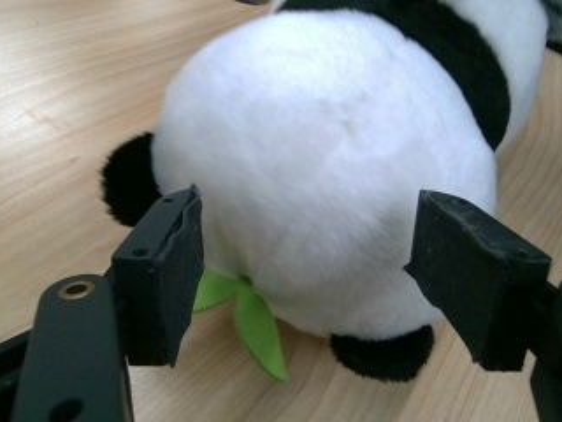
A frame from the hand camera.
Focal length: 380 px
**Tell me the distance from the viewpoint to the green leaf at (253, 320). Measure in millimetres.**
132

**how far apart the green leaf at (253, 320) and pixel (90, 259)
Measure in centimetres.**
8.9

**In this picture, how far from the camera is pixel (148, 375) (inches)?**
5.8

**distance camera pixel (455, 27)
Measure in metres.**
0.158

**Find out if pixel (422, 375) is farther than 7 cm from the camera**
yes

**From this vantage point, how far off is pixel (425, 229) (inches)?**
3.7

